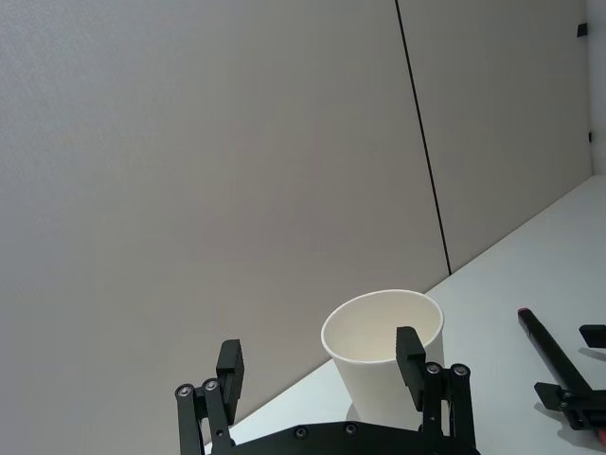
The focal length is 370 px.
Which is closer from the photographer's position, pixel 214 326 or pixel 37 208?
pixel 37 208

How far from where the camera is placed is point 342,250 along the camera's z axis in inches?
16.63

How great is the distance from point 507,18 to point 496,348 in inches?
17.26

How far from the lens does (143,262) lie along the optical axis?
31.6 cm

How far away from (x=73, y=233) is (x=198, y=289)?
0.112m

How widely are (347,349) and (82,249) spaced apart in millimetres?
223

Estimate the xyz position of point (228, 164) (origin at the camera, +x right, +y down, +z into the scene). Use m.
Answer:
(-0.070, -0.054, 0.344)

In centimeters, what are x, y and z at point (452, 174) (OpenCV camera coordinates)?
(19.8, -6.4, 49.9)

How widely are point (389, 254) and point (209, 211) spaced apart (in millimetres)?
231

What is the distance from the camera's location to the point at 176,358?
0.339 metres

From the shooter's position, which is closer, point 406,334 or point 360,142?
point 406,334

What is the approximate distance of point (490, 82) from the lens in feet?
1.684

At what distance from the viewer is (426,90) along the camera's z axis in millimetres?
457

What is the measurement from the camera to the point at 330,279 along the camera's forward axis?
0.419m

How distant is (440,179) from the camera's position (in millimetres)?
490

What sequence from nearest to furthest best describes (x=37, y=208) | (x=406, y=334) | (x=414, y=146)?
(x=406, y=334), (x=37, y=208), (x=414, y=146)

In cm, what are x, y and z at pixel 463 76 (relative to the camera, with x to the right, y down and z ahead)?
(20.8, -19.1, 48.4)

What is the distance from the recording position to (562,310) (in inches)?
15.46

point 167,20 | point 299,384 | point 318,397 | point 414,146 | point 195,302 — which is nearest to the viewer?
point 167,20

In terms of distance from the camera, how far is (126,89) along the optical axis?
294 mm

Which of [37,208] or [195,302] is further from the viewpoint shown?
[195,302]

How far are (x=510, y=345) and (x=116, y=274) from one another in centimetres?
37.4

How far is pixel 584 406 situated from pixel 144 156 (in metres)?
0.375
